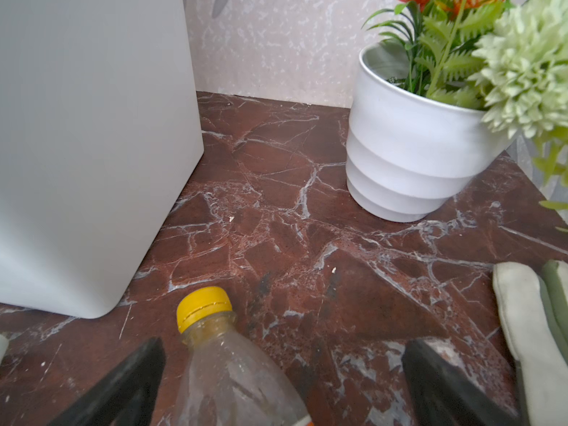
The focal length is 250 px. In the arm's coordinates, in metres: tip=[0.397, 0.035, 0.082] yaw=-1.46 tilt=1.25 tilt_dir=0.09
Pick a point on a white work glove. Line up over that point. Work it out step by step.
White work glove: pixel (563, 397)
Going straight down, the gripper lands at: (270, 392)
Error right in the picture ≈ 0.171 m
Error up in the picture ≈ -0.005 m
Picture right, in the arm's axes = (cos(yaw), sin(yaw)) = (cos(-1.46), sin(-1.46)) = (0.111, -0.994)
Picture up, in the arm's axes = (-sin(yaw), cos(yaw)) = (0.994, 0.111)
Move = error right × picture right + error up × picture up = 0.171 × (0.111, -0.994) + (-0.005) × (0.994, 0.111) = (0.014, -0.171) m
New position = tip + move = (0.397, 0.035) + (0.014, -0.171) = (0.411, -0.136) m
Length of the move = √(0.014² + (-0.171)²) = 0.172 m
Lined up before the move (within 0.02 m)? 0.172 ≥ 0.02, so no
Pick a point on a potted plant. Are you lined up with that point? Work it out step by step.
Potted plant: pixel (428, 130)
Going straight down, the gripper lands at: (270, 392)
Error right in the picture ≈ 0.095 m
Error up in the picture ≈ 0.111 m
Picture right, in the arm's axes = (cos(yaw), sin(yaw)) = (cos(-1.46), sin(-1.46)) = (0.111, -0.994)
Picture up, in the arm's axes = (-sin(yaw), cos(yaw)) = (0.994, 0.111)
Move = error right × picture right + error up × picture up = 0.095 × (0.111, -0.994) + 0.111 × (0.994, 0.111) = (0.121, -0.082) m
New position = tip + move = (0.397, 0.035) + (0.121, -0.082) = (0.518, -0.047) m
Length of the move = √(0.121² + (-0.082)²) = 0.146 m
Lined up (within 0.02 m)? 0.146 ≥ 0.02, so no
